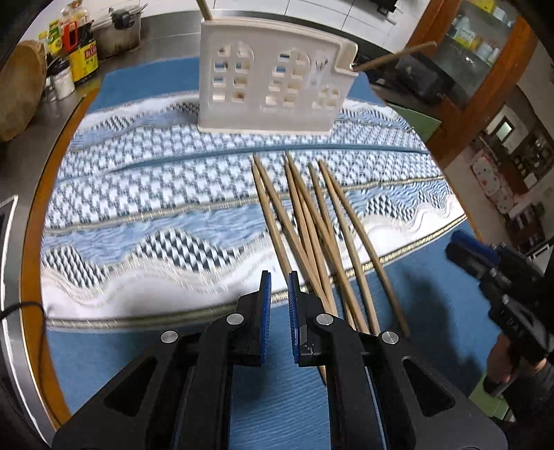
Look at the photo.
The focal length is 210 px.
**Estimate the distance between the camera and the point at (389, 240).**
234 millimetres.

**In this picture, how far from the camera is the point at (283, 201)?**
223 millimetres.

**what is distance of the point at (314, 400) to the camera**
135 millimetres.

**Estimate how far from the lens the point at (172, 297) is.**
153 millimetres.

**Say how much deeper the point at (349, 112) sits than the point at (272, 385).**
223 millimetres.

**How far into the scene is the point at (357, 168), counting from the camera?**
279 millimetres.

